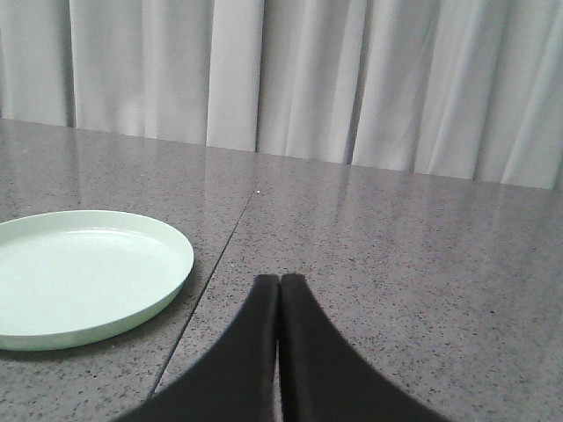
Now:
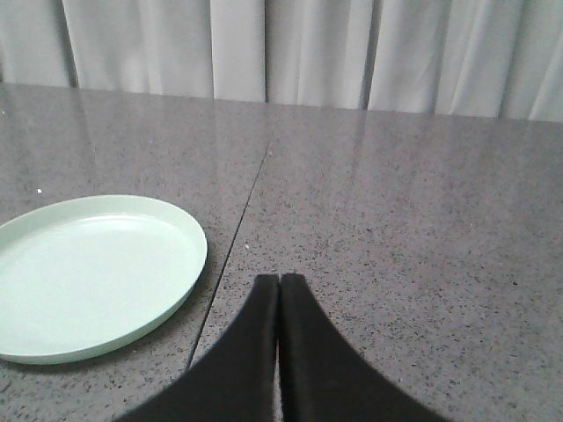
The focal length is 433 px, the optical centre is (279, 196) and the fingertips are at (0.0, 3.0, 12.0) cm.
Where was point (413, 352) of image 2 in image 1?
[394, 363]
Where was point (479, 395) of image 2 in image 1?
[460, 402]
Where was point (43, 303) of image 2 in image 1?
[22, 298]
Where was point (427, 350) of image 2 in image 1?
[408, 361]
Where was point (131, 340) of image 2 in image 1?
[110, 335]
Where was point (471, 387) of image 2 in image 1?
[452, 395]
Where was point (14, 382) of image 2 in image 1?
out of view
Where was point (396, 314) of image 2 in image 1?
[377, 330]
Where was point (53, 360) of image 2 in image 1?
[26, 345]
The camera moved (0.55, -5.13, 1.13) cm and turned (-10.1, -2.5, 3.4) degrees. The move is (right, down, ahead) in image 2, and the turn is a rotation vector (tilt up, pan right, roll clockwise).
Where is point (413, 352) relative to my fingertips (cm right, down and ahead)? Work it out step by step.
Match in image 1: (394, 363)
Lens distortion: small
With the camera's turn undone = (394, 363) rotated by (10.1, 2.5, -3.4) degrees = (416, 274)
Shift in y = 274 − 352 = -78 px
Pixels from centre = 274 − 196 = 78 px
Depth = (focal length × move down − pixels from centre × move ahead) / shift = (433 × (-5.13) − 78 × 1.13) / (-78) = (-2221.29 − 88.14) / (-78) = -2309.43 / (-78) = 29.6 cm
Right of the camera = (x − centre x) × depth / focal length = (413 − 279) × 29.6 / 433 = 9.2 cm
Down from the camera = (y − centre y) × depth / focal length = (352 − 196) × 29.6 / 433 = 10.7 cm
Offset = (right, down, depth) − fingertips = (9.2, 10.7, 29.6) − (0.0, 3.0, 12.0) = (9.2, 7.7, 17.6) cm
Between the fingers? no
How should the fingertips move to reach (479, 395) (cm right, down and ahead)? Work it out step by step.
Match in image 1: (460, 402)
Lens distortion: small
With the camera's turn undone = (460, 402) rotated by (10.1, 2.5, -3.4) degrees = (480, 307)
Shift in y = 307 − 395 = -88 px
Pixels from centre = 307 − 196 = 111 px
Depth = (focal length × move down − pixels from centre × move ahead) / shift = (433 × (-5.13) − 111 × 1.13) / (-88) = (-2221.29 − 125.43) / (-88) = -2346.72 / (-88) = 26.7 cm
Right of the camera ≈ 12.2 cm
Down from the camera ≈ 12.1 cm
Offset = (right, down, depth) − fingertips = (12.2, 12.1, 26.7) − (0.0, 3.0, 12.0) = (12.2, 9.1, 14.7) cm
Between the fingers? no
